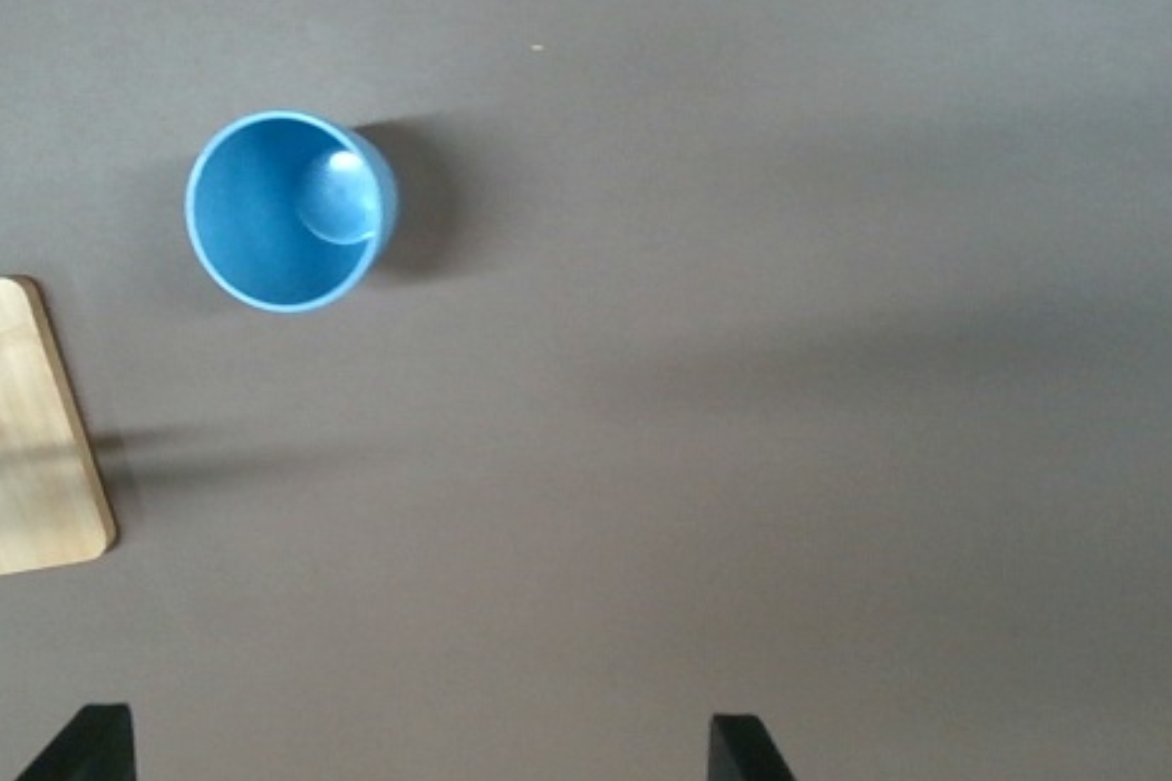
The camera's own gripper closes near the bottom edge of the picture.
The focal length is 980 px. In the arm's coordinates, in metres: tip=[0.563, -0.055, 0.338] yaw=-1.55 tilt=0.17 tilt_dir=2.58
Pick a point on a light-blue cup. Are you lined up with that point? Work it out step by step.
Light-blue cup: at (288, 192)
Spot straight below the gripper: (527, 366)
Offset right in the image ≈ -0.115 m
Offset up in the image ≈ 0.090 m
Image right, in the arm's axes = (cos(yaw), sin(yaw)) = (cos(-1.55), sin(-1.55)) = (0.021, -1.000)
Image up, in the arm's axes = (-sin(yaw), cos(yaw)) = (1.000, 0.021)
Move = offset right * image right + offset up * image up = -0.115 * (0.021, -1.000) + 0.090 * (1.000, 0.021) = (0.088, 0.117) m
Target = tip + move = (0.563, -0.055) + (0.088, 0.117) = (0.651, 0.062) m
Length of the move = sqrt(0.088^2 + 0.117^2) = 0.146 m
Lined up (within 0.02 m)? 0.146 >= 0.02, so no
